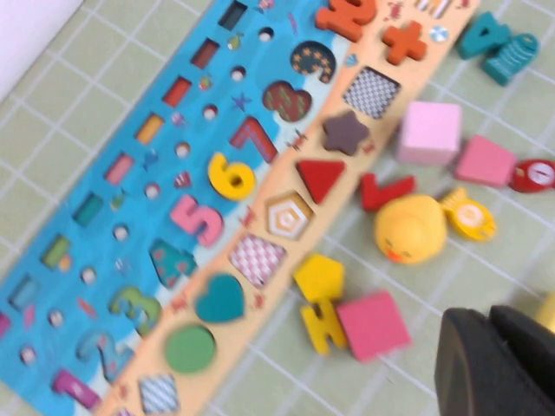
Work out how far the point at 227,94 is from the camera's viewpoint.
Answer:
about 16.8 in
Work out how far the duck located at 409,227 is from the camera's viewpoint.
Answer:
about 13.8 in
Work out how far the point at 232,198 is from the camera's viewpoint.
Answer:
about 15.7 in
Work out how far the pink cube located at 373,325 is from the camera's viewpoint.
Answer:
about 13.3 in
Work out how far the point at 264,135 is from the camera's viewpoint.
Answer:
about 16.3 in
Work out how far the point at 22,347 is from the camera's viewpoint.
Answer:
about 15.3 in
